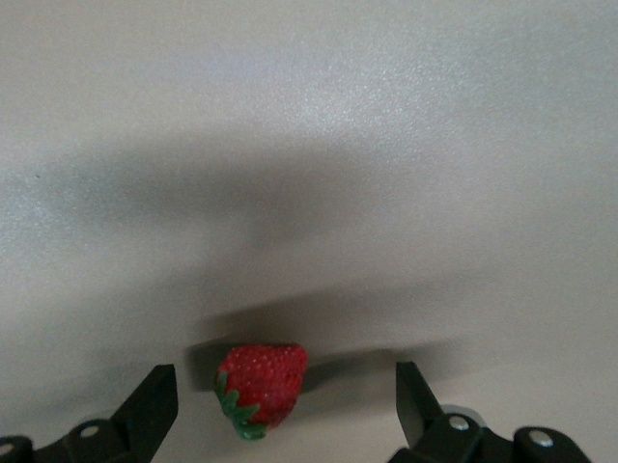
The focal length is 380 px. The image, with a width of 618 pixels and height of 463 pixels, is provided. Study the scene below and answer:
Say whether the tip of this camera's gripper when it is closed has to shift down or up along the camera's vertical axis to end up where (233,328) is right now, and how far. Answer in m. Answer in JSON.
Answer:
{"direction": "up", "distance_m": 0.021}

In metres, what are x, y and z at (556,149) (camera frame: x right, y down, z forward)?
(0.092, -0.031, 0.139)

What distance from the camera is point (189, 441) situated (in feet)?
0.525

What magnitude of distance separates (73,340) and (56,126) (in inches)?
3.24

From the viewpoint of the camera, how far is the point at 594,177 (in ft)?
0.465

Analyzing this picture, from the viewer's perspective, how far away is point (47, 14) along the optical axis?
123mm

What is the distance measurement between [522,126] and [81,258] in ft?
0.567

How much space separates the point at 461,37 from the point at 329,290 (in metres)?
0.104

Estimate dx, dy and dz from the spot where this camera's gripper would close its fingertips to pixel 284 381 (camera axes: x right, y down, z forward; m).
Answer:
(0.001, -0.005, -0.028)

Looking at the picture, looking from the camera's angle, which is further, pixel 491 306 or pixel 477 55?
pixel 491 306

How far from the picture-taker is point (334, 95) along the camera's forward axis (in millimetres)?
132

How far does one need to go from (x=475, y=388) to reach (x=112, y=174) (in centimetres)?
17.0

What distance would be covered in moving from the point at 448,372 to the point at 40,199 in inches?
6.88

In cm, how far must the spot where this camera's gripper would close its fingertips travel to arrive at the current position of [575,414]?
13.0

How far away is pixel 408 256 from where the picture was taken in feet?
0.479

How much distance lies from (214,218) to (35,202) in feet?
0.216

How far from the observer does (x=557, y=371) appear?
0.524 ft

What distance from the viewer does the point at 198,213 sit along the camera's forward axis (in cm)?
13.9

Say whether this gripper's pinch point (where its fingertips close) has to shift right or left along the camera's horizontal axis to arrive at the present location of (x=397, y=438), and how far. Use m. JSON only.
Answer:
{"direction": "right", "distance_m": 0.049}

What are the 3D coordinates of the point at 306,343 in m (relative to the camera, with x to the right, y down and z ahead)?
(-0.002, 0.045, 0.153)

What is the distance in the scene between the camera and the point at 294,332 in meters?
0.152

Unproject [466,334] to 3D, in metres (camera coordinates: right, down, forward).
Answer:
(0.064, 0.042, 0.154)

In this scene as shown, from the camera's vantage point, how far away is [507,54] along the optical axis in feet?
0.431
